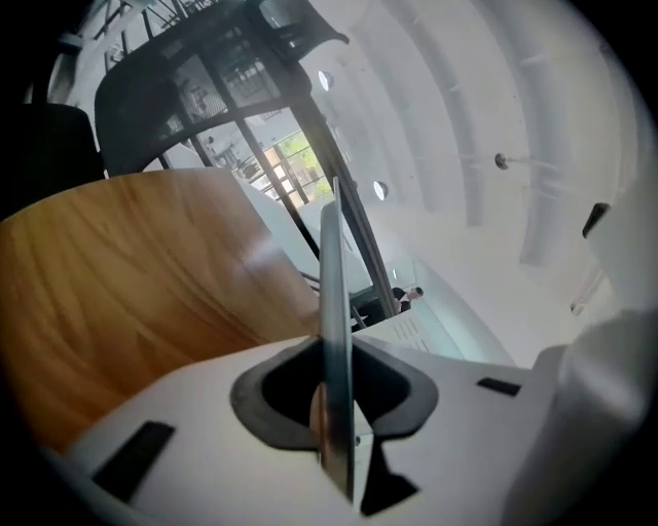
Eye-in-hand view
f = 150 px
depth order point column 331, row 124 vs point column 422, row 309 - farther ... Point column 331, row 124.
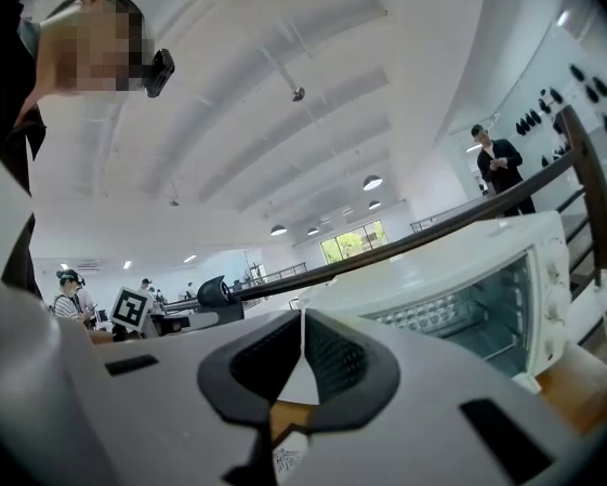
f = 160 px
depth order point column 172, row 153 vs point column 225, row 293 - farther ... Point column 172, row 153.
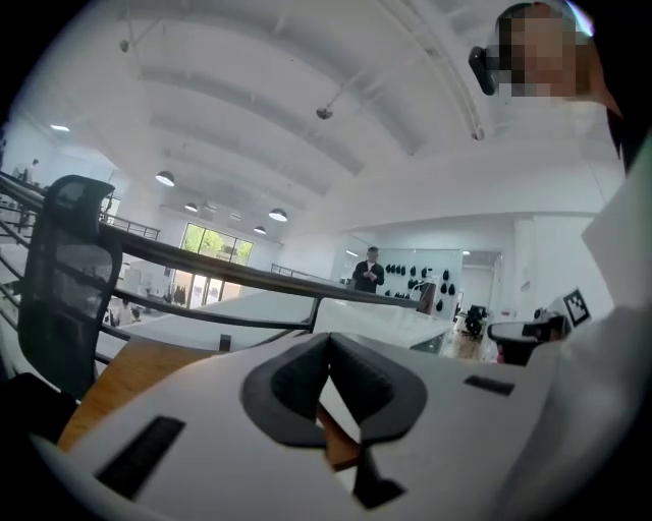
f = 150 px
depth order point column 367, row 201 vs point column 462, row 219 - farther ... Point column 367, row 201.
